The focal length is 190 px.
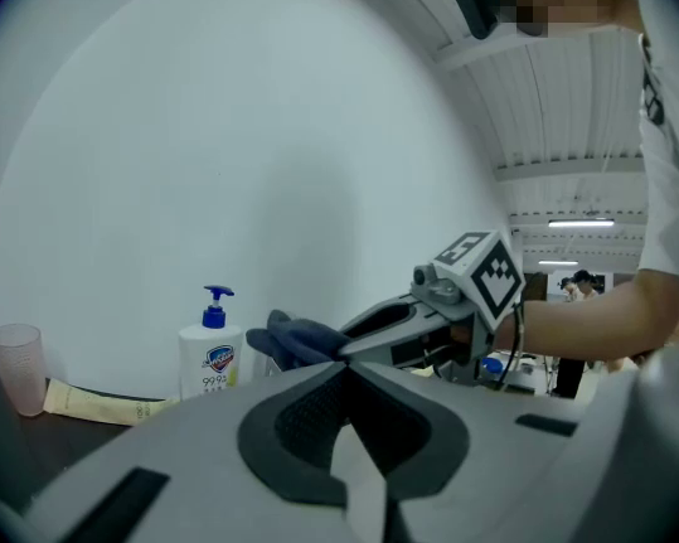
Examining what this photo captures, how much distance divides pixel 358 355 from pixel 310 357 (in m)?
0.040

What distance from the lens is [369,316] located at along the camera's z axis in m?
0.206

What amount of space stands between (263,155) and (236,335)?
12.45 inches

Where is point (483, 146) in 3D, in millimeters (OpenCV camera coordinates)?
(1497, -1295, 1468)

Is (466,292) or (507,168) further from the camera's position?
(507,168)

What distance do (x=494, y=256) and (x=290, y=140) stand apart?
15.87 inches

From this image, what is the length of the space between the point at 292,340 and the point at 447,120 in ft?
4.576

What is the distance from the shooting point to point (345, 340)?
16.7 centimetres

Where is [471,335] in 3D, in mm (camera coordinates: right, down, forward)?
(109, 54, 134)

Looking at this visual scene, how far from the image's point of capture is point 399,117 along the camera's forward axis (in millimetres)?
565

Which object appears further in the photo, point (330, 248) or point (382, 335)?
point (330, 248)

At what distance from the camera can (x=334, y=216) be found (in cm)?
41.5

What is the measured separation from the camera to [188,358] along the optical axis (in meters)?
0.189

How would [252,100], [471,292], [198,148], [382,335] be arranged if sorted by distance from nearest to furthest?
1. [471,292]
2. [382,335]
3. [198,148]
4. [252,100]

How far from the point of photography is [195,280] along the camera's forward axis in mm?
260

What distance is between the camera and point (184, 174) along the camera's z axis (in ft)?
0.766

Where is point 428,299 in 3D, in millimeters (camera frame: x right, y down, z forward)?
(89, 28, 178)

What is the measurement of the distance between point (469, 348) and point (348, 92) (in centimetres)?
64.7

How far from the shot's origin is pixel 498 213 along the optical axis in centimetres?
177.8

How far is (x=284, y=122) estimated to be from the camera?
324 mm

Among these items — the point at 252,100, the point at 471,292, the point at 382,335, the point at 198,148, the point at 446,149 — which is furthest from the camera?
the point at 446,149

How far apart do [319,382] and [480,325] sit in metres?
0.136

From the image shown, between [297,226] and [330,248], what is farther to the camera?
[330,248]
